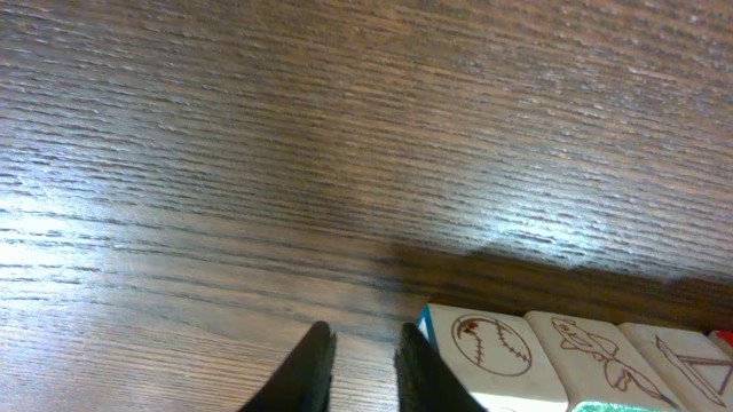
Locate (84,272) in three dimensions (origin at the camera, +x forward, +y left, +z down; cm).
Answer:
(10.3, 7.8, 1.9)

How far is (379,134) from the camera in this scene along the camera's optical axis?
86mm

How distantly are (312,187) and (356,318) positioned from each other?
4.4 centimetres

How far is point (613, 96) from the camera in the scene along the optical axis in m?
0.083

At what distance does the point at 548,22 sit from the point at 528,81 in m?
0.012

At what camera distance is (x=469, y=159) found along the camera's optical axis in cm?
8.9

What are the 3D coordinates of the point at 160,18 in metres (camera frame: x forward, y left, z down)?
(0.075, 0.041, -0.038)

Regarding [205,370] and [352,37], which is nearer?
[352,37]

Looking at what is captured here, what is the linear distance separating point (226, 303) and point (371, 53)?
7.9 centimetres

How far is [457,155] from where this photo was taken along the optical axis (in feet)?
0.293

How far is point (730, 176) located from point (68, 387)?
20.4 centimetres

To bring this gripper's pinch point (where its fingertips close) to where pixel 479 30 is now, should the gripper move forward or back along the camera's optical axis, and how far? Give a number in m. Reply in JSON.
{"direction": "back", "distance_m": 0.018}

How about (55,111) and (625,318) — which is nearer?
(55,111)

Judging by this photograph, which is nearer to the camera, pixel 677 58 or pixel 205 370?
pixel 677 58

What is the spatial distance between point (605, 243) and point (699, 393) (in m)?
0.040

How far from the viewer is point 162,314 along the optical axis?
10.9 cm

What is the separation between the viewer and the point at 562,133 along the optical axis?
0.285 feet

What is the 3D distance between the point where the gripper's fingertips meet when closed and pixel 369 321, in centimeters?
1.7

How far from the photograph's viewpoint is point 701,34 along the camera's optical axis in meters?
0.078

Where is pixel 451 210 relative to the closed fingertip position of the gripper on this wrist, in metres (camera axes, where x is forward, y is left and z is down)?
(0.001, -0.023, -0.034)

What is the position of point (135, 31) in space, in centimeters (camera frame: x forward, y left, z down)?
(7.6, 4.7, -3.6)

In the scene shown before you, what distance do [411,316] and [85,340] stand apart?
0.331 feet

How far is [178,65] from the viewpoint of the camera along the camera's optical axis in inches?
3.12

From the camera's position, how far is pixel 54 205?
9.4cm

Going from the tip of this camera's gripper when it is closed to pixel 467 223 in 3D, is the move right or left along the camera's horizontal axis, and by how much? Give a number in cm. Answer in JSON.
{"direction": "right", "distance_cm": 2.8}
